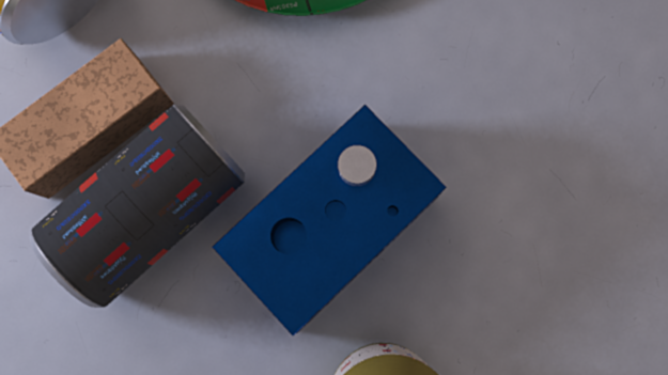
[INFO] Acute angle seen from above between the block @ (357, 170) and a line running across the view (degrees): 43
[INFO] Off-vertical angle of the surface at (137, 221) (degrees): 65
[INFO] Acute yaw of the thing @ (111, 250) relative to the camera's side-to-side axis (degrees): 43
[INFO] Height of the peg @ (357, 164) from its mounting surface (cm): 1.3
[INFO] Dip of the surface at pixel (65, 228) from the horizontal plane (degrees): 20
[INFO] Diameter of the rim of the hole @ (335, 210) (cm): 1.3
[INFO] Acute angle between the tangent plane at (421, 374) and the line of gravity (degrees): 30
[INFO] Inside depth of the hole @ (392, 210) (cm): 1.2
